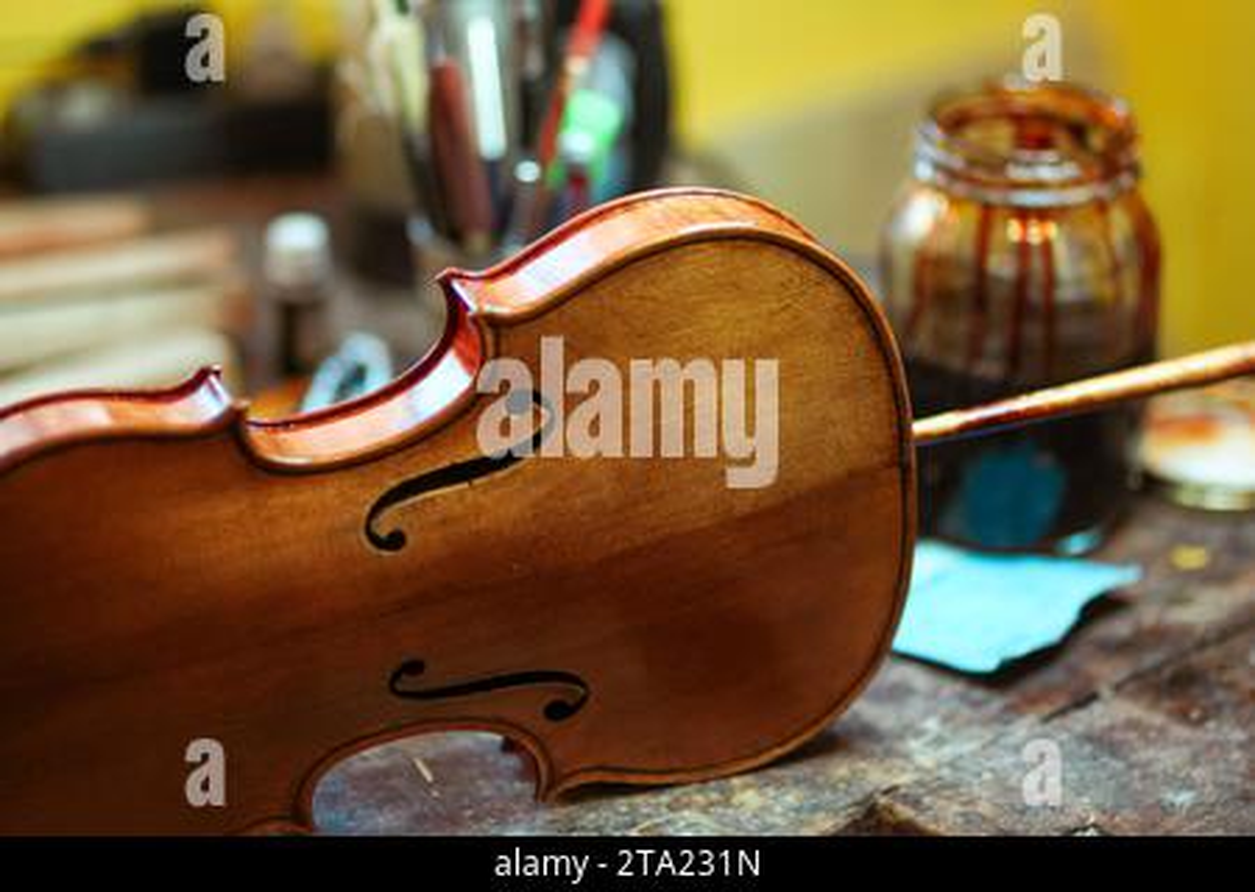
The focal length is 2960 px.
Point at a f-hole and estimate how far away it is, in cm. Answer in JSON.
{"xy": [495, 684], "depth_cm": 99.0}
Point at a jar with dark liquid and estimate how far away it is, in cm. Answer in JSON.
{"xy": [1022, 305], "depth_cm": 114.7}
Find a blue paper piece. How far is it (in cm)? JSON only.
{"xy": [997, 603], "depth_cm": 112.9}
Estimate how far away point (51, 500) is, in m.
0.920
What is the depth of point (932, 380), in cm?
116.6
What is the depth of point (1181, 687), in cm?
108.8
